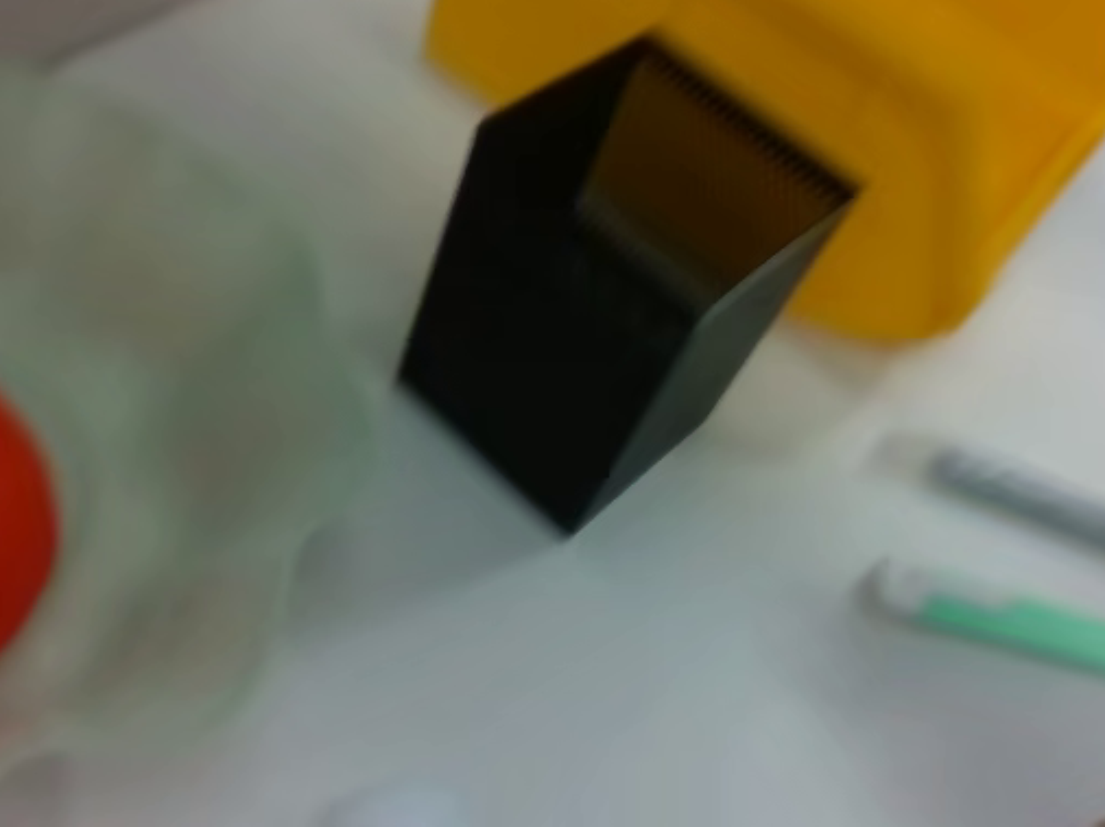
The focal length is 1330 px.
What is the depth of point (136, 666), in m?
0.311
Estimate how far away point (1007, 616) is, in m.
0.383
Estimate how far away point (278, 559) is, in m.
0.295
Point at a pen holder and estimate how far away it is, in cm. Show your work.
Position in the image: (636, 225)
Endpoints: (470, 441), (722, 93)
Apparent size = sqrt((722 - 470)^2 + (441 - 93)^2) = 430 px
Actual size ≈ 11.9 cm
Distance = focal length * actual size / apparent size = 1330 * 11.9 / 430 = 36.8 cm
